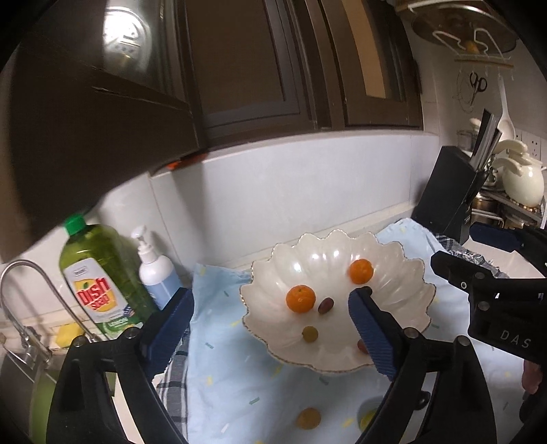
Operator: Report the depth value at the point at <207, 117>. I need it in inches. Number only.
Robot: 15.7
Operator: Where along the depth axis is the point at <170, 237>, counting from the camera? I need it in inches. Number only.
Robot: 12.9
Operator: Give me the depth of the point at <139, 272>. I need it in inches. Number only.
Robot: 10.7
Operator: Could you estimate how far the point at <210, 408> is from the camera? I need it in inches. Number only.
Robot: 7.3
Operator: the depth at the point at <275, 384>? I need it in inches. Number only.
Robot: 8.4
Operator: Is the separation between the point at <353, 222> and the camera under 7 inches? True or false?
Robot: False.
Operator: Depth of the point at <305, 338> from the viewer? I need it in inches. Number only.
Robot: 10.1
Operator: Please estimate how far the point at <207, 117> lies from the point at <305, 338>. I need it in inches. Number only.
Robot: 18.2
